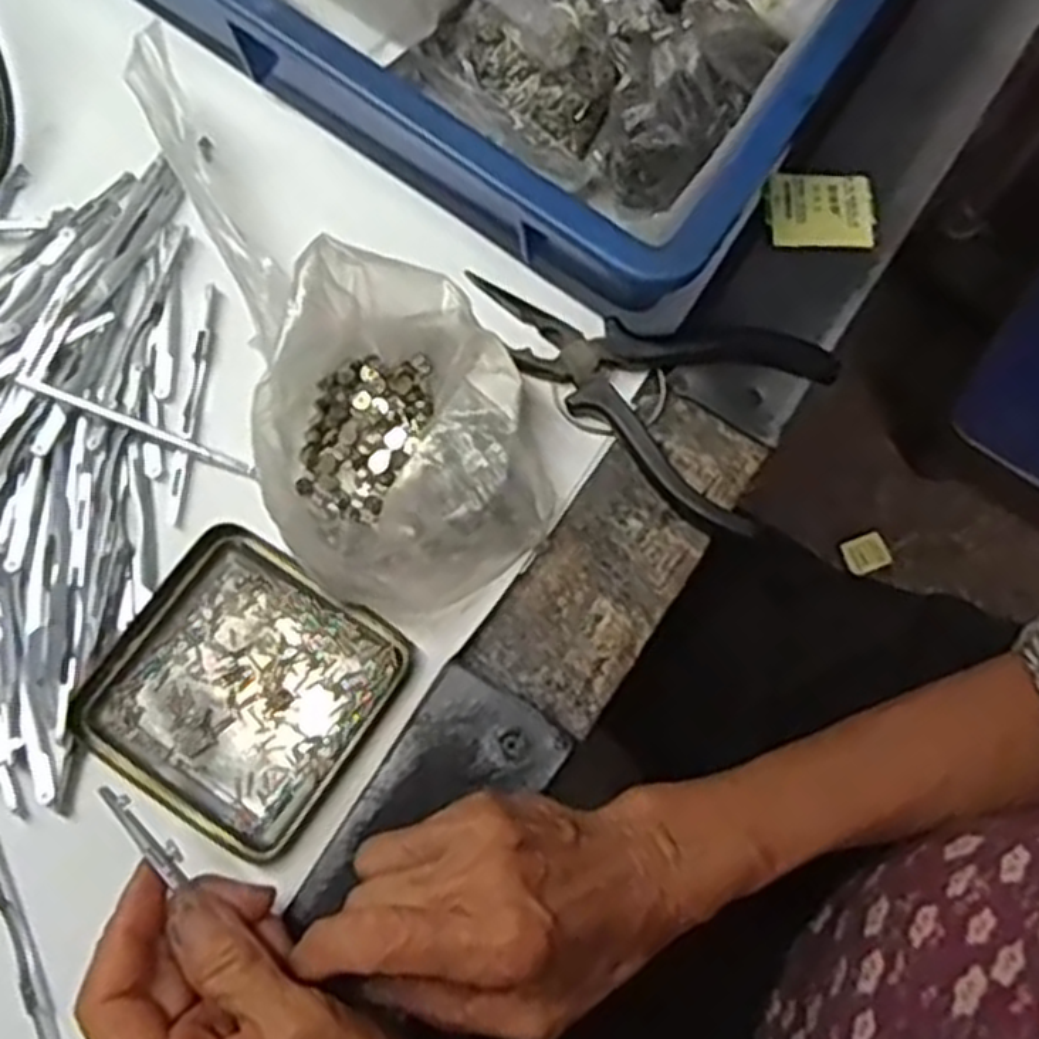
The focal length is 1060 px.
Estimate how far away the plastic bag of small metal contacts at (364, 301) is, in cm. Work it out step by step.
Edge pixels: (155, 21), (347, 602)
True size ≈ 23.5 cm
Apparent size = √((347 - 155)² + (602 - 21)²) = 612 px
Depth = focal length × true size / apparent size = 1060 × 23.5 / 612 = 40.7 cm
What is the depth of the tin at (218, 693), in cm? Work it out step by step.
Edge pixels: (314, 582), (157, 802)
True size ≈ 10.0 cm
Apparent size = √((314 - 157)² + (802 - 582)²) = 270 px
Depth = focal length × true size / apparent size = 1060 × 10.0 / 270 = 39.3 cm
